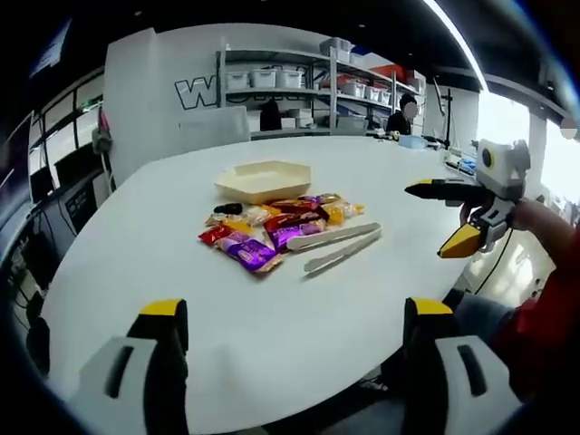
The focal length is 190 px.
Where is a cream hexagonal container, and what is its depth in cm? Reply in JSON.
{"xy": [263, 181], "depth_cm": 44.1}
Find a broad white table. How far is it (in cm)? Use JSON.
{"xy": [163, 263], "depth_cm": 20.9}
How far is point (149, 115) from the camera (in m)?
1.642
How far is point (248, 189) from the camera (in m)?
0.401
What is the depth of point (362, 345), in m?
0.128
